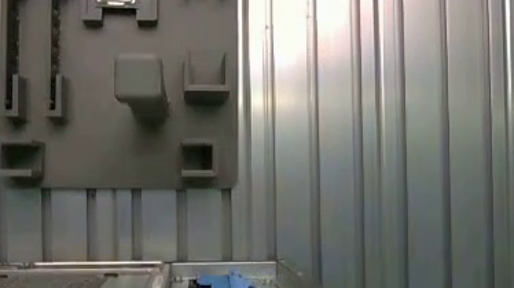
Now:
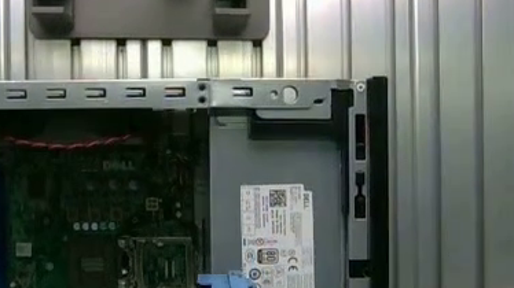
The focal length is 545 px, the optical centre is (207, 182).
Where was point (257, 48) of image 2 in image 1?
[226, 193]
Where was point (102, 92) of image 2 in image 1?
out of view
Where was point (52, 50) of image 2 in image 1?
[23, 198]
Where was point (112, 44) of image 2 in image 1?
[82, 193]
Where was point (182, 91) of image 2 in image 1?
out of view
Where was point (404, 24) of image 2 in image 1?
[372, 169]
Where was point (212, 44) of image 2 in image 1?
[181, 191]
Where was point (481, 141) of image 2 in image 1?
[450, 284]
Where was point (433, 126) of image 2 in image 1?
[402, 270]
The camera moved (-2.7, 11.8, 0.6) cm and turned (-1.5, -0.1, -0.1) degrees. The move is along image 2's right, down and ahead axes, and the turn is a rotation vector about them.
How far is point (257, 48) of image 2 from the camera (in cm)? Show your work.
Same point in image 1: (226, 193)
Lens distortion: small
Corrected for the turn = (226, 193) rotated by (1.5, 0.1, 0.1) degrees = (227, 179)
Parallax in y = 179 - 48 = 131 px
Pixels from centre = 179 - 182 = -3 px
Depth = (focal length · move down - pixels from centre · move ahead) / parallax = (545 · 11.8 - (-3) · 0.6) / 131 = (6431 - (-1.8)) / 131 = 6432.8 / 131 = 49.1 cm
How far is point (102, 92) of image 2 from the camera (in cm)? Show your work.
Same point in image 1: out of view, so can't triangulate
Estimated depth ≈ 30.1 cm
